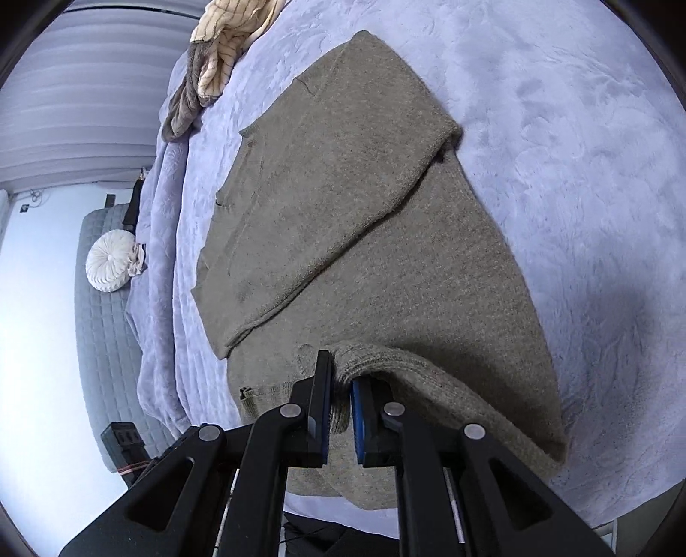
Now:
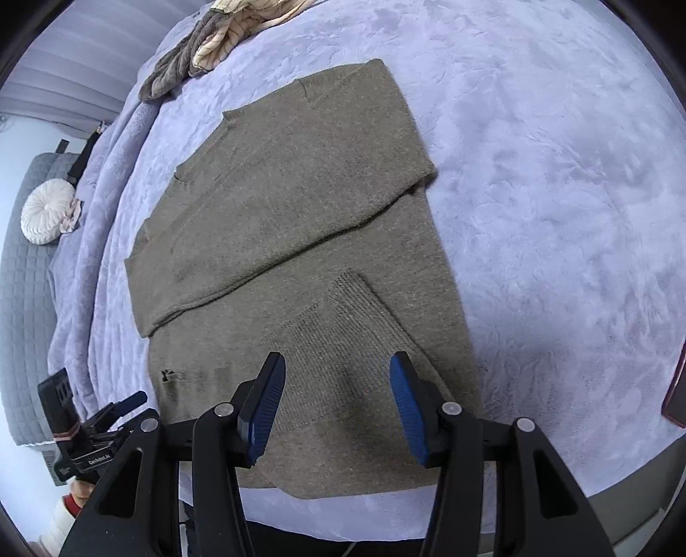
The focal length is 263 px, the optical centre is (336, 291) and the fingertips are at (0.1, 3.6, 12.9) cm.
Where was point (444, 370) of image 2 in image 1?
[511, 364]
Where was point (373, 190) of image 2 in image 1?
[398, 168]
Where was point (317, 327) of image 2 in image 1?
[370, 330]
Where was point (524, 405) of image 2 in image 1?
[607, 397]
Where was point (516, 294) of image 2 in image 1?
[585, 256]
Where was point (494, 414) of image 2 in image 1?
[573, 409]
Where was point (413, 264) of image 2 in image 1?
[460, 241]
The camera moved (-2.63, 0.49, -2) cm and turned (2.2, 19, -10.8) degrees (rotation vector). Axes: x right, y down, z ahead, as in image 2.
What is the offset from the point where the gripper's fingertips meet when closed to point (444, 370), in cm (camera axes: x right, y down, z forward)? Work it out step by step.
Match in image 1: (511, 364)
Lens distortion: too large to triangulate
Depth by eye ≈ 14.9 cm
Right of the camera ≈ 6.8 cm
Down from the camera ≈ 4.9 cm
Offset = (right, down, depth) − fingertips = (6.8, 4.9, 14.9) − (0.1, 3.6, 12.9) = (6.7, 1.3, 2.0) cm
Would the fingertips close on that exact spot? no
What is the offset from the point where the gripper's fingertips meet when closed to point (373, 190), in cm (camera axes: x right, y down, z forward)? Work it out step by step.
Match in image 1: (398, 168)
Lens distortion: too large to triangulate
Depth by eye ≈ 18.6 cm
Right of the camera ≈ 2.8 cm
Down from the camera ≈ -7.6 cm
Offset = (right, down, depth) − fingertips = (2.8, -7.6, 18.6) − (0.1, 3.6, 12.9) = (2.7, -11.2, 5.7) cm
Would the fingertips close on that exact spot? no
